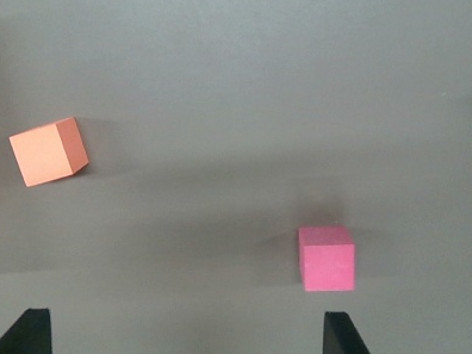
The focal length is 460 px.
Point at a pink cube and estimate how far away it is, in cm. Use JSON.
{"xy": [327, 248], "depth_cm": 53.4}
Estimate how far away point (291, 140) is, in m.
0.575
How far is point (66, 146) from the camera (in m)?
0.543
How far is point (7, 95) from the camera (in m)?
0.584
